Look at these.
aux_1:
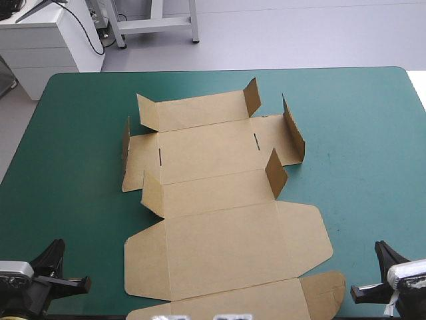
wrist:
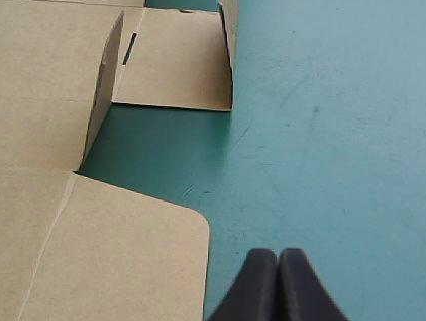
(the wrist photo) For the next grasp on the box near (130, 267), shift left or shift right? left
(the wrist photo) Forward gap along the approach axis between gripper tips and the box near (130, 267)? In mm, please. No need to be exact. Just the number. 163
